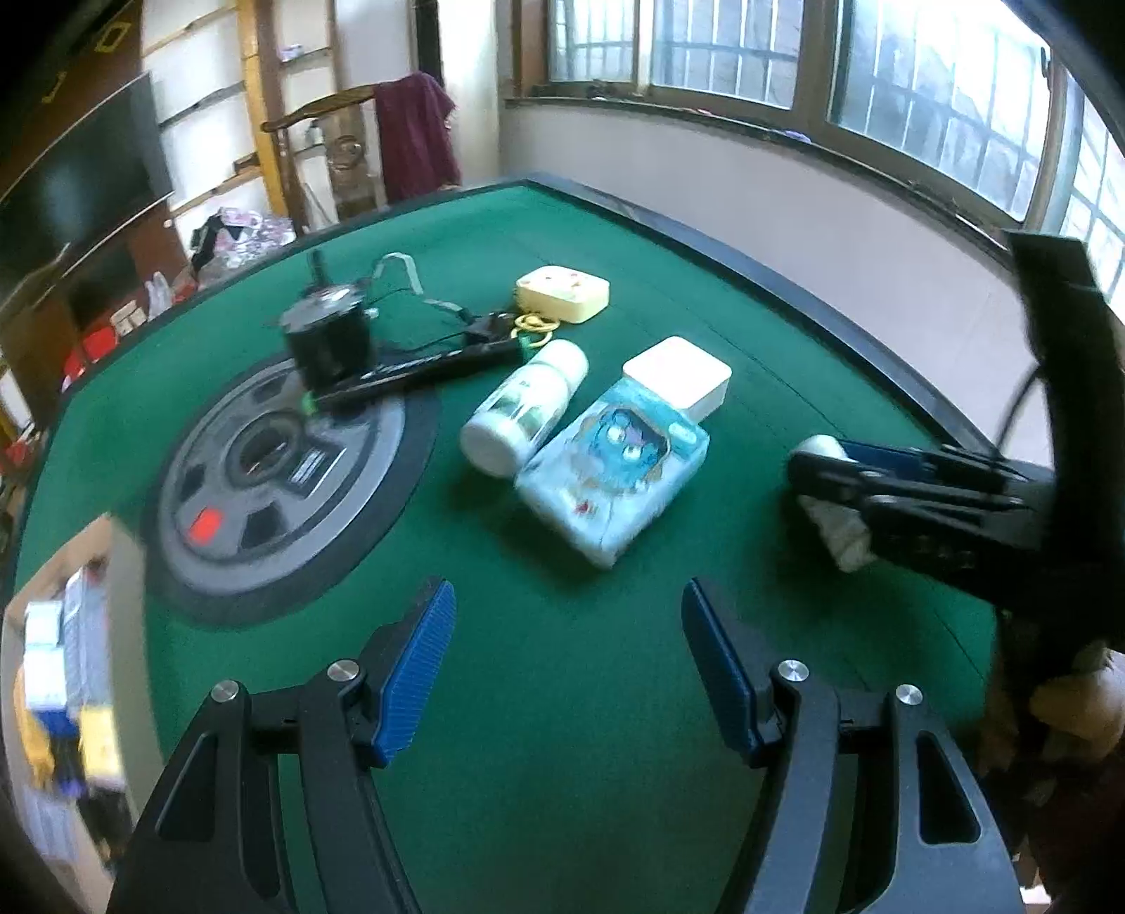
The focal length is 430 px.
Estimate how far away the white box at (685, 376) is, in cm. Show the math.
Real size ≈ 5.2 cm
Edge pixels: (645, 350), (723, 401)
Size in pixels = √((723 - 645)² + (401 - 350)²) = 93 px
Depth = focal length × real size / size in pixels = 430 × 5.2 / 93 = 24.0 cm
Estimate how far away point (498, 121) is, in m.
1.364
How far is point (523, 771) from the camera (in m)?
0.129
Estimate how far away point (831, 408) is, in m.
0.243
